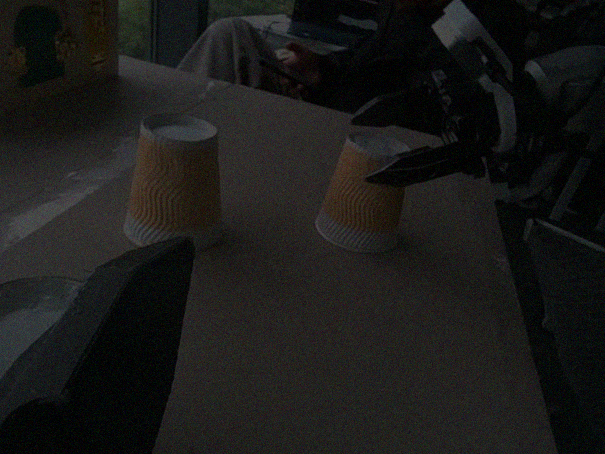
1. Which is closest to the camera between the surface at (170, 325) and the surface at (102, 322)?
The nearer one is the surface at (102, 322).
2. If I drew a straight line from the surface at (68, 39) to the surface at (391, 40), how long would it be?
~69.2 centimetres
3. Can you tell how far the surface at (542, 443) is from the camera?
Its depth is about 26.1 centimetres.
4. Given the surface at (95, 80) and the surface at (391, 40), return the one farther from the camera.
Looks like the surface at (391, 40).
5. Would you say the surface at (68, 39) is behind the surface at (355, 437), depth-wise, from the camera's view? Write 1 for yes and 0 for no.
1
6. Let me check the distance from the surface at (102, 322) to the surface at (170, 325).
Just about 2.3 centimetres.
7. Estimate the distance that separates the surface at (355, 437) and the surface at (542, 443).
Around 10.9 centimetres.
